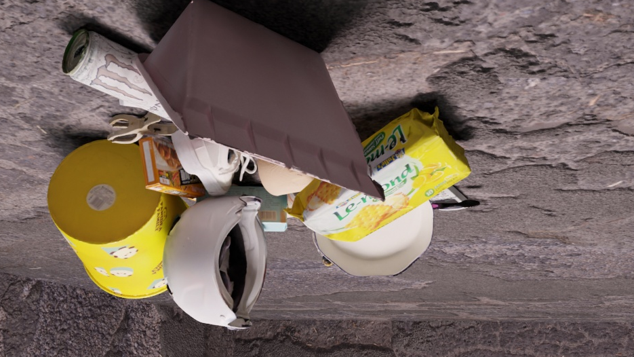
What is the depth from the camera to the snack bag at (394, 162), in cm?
87.0
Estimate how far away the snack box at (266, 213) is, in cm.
117.9
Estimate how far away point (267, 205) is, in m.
1.30
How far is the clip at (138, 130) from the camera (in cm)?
92.1
